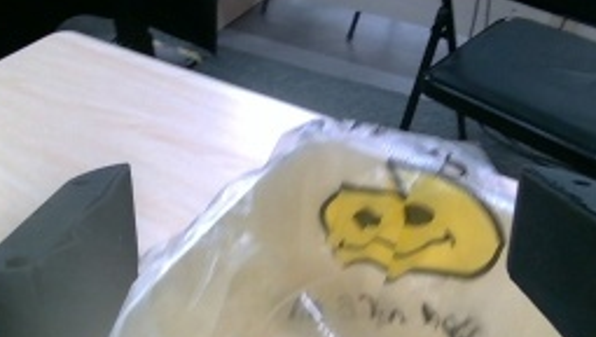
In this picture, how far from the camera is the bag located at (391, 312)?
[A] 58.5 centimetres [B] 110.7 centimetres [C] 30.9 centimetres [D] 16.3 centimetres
[C] 30.9 centimetres
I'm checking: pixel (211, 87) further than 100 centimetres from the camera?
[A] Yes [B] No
[B] No
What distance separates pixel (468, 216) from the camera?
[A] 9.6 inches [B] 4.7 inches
[A] 9.6 inches
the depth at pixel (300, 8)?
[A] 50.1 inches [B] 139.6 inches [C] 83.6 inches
[C] 83.6 inches
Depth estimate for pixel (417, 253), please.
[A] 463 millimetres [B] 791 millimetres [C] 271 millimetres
[C] 271 millimetres
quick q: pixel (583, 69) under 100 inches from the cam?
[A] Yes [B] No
[A] Yes
